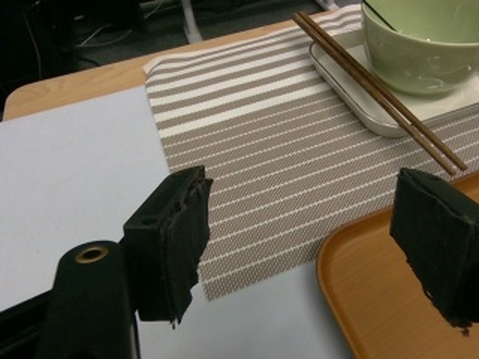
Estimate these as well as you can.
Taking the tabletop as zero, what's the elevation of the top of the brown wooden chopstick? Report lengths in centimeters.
2.4
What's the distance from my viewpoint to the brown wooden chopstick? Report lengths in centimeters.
28.5
